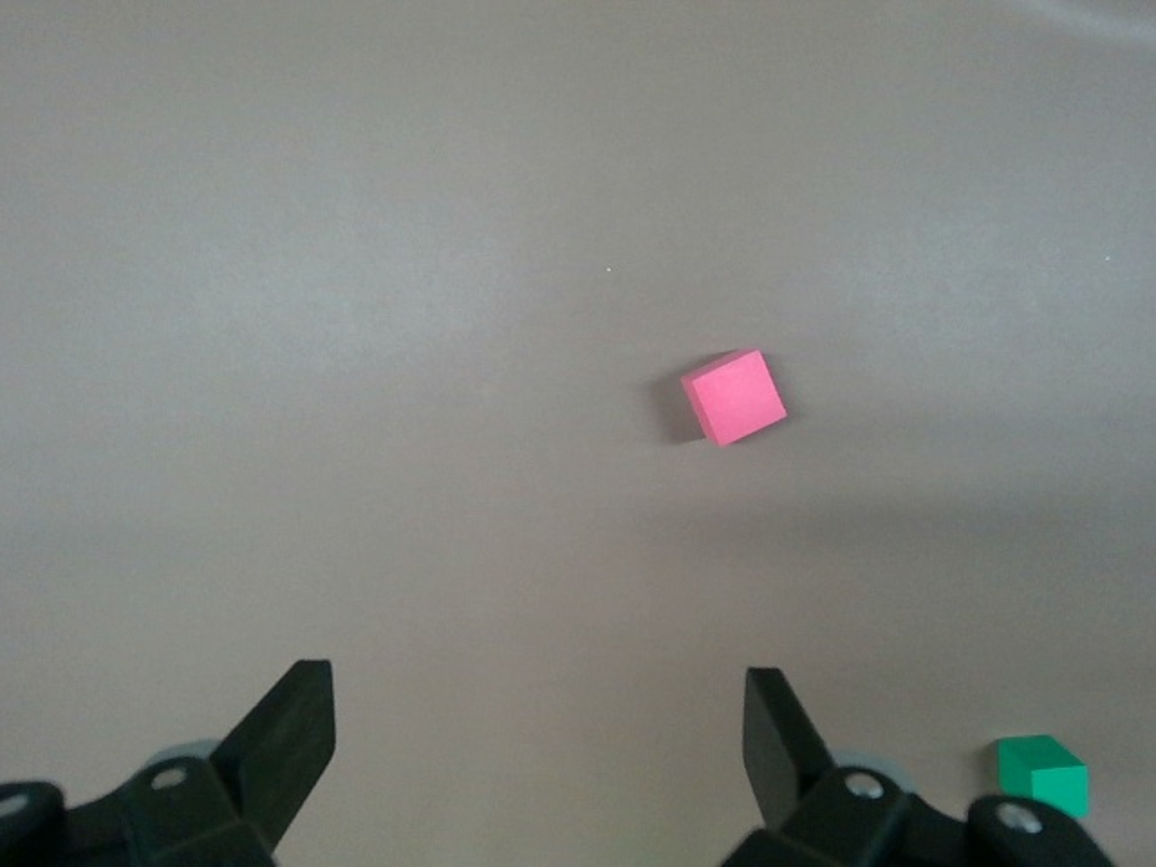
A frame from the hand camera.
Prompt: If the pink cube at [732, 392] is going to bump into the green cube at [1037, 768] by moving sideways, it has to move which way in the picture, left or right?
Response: Right

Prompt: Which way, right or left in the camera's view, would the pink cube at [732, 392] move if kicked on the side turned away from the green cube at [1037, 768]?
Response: Right

